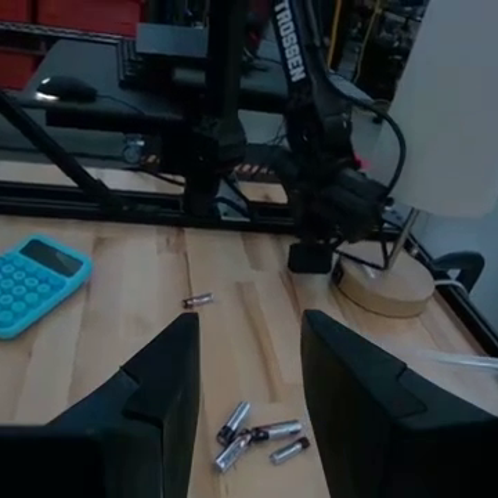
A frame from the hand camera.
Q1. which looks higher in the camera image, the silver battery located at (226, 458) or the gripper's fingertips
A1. the gripper's fingertips

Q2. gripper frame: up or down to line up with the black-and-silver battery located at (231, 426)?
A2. down

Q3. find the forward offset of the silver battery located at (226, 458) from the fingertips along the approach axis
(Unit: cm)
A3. approximately 22.2 centimeters

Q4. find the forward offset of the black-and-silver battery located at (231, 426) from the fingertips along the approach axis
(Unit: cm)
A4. approximately 25.2 centimeters

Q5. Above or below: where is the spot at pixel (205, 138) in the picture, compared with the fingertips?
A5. above

